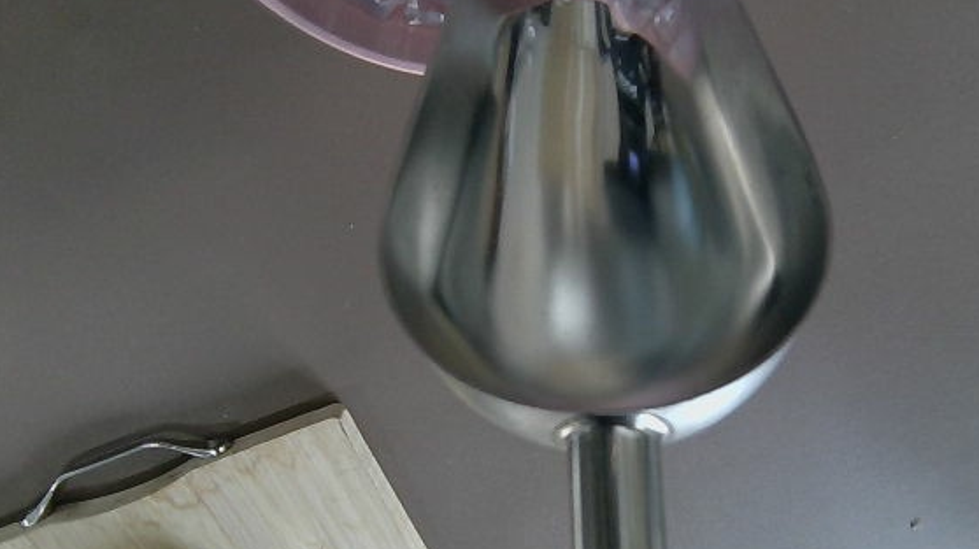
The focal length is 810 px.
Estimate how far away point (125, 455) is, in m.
0.403
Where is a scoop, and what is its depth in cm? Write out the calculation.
Pixel: (606, 241)
Edge pixels: (396, 308), (739, 402)
Apparent span = √((739 - 396)² + (402 - 308)²) = 356 px
Real span ≈ 6.5 cm
Distance = focal length · real span / apparent span = 810 · 6.5 / 356 = 14.8 cm
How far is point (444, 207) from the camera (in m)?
0.147
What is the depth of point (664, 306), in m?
0.136
